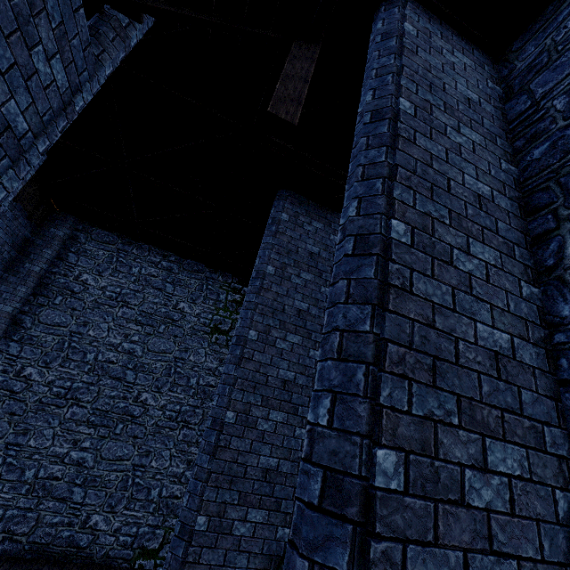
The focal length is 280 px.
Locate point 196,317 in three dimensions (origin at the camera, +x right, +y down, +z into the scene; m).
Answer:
(-3.55, 1.30, 11.41)

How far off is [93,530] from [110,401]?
11.5 feet

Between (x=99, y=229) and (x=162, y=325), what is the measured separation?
180 inches

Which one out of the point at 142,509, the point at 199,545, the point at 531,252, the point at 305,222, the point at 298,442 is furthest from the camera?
the point at 142,509

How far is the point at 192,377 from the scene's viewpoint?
10617 millimetres

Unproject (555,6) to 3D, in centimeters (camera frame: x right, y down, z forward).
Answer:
(325, -334, 342)

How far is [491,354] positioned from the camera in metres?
1.99

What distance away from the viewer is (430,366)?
5.76 feet

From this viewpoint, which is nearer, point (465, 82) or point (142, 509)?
point (465, 82)

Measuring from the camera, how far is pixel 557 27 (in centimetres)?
329

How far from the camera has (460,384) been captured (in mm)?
1795

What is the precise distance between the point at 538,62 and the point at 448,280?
341 centimetres

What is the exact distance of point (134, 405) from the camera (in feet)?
31.7

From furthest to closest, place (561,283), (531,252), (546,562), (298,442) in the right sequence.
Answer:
1. (298,442)
2. (531,252)
3. (561,283)
4. (546,562)

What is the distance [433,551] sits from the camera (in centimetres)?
138

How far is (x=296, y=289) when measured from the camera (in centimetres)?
634

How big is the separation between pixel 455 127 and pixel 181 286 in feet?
35.0

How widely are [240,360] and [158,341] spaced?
651cm

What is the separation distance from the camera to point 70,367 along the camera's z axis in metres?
9.40

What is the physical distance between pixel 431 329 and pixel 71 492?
37.3 ft

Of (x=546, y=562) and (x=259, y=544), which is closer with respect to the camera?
(x=546, y=562)

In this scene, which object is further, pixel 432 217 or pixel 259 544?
pixel 259 544

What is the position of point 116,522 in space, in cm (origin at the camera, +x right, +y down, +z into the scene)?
(-505, 710, 852)
